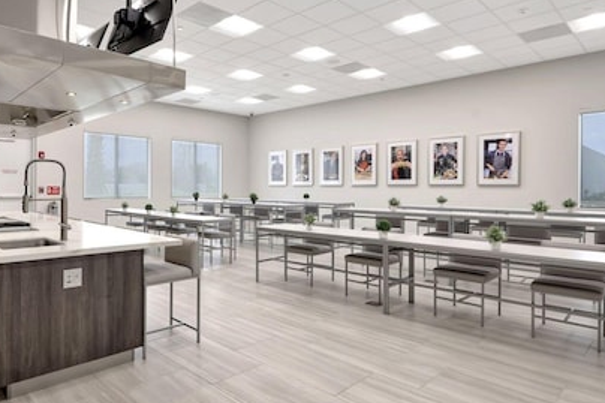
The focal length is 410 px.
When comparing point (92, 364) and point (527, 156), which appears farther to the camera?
point (527, 156)

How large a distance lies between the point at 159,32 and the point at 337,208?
5862mm

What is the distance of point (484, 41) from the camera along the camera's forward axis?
6.83 metres

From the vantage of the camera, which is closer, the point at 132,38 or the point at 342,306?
the point at 132,38

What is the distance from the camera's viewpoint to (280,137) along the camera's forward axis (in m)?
12.3

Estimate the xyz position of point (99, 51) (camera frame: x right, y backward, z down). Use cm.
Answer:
(-128, -239, -95)

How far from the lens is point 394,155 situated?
32.9 feet

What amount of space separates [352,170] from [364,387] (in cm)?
838

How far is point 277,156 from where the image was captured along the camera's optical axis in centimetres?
1238

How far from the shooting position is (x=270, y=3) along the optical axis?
4992mm

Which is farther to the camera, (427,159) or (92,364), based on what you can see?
(427,159)

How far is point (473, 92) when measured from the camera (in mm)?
8939

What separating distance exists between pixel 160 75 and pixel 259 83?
6.17m

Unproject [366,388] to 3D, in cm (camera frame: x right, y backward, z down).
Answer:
(37, -266, 114)

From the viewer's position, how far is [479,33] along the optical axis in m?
6.47

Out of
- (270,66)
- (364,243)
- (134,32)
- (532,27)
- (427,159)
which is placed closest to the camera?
(134,32)

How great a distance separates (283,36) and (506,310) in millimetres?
4556

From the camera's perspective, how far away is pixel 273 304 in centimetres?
436

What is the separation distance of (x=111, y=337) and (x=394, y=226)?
4.89 m

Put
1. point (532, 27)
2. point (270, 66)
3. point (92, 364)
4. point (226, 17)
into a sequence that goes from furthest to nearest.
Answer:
1. point (270, 66)
2. point (532, 27)
3. point (226, 17)
4. point (92, 364)

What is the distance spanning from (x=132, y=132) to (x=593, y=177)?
962 cm

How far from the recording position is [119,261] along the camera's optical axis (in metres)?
2.70

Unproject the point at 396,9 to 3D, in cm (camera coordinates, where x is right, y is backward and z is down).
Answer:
(117, -539, -247)
